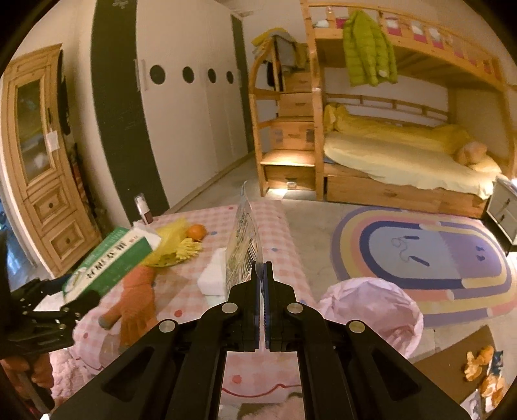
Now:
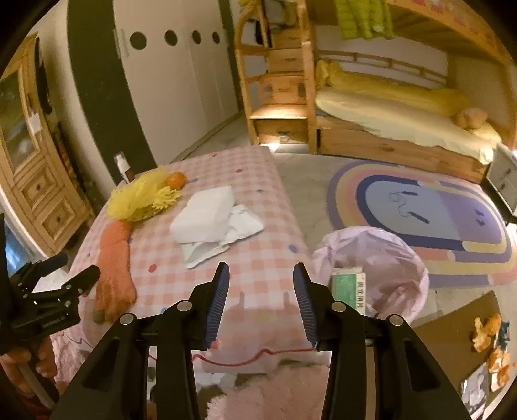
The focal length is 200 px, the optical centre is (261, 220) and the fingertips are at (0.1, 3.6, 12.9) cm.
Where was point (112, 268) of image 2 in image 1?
[138, 308]
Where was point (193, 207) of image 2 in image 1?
[217, 264]
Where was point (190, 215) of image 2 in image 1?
[215, 271]
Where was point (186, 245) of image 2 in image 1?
[211, 297]
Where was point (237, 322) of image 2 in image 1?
[258, 363]
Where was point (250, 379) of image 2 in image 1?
[264, 407]
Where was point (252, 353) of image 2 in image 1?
[269, 387]
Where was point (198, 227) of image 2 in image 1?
[224, 284]
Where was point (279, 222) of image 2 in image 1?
[292, 280]
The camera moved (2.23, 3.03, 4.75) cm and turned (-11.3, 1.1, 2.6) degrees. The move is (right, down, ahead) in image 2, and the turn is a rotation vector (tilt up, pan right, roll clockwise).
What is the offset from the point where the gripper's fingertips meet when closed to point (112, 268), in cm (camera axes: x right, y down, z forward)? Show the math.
Match in image 1: (138, 308)
Lens distortion: too large to triangulate
Estimated depth ≈ 24.0 cm
Right of the camera ≈ -23.0 cm
Down from the camera ≈ 7.5 cm
From the fingertips = (right, down, depth) − fingertips = (-23.0, 7.5, 24.0) − (0.1, 3.6, 12.9) = (-23.1, 3.9, 11.1) cm
Between the fingers? no
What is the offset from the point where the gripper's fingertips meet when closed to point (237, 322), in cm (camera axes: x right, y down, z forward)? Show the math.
Match in image 1: (258, 363)
Lens distortion: too large to triangulate
Estimated depth ≈ 18.3 cm
Right of the camera ≈ -2.4 cm
Down from the camera ≈ 10.5 cm
From the fingertips = (right, down, depth) − fingertips = (-2.4, 10.5, 18.3) − (0.1, 3.6, 12.9) = (-2.5, 6.9, 5.4) cm
Between the fingers? no
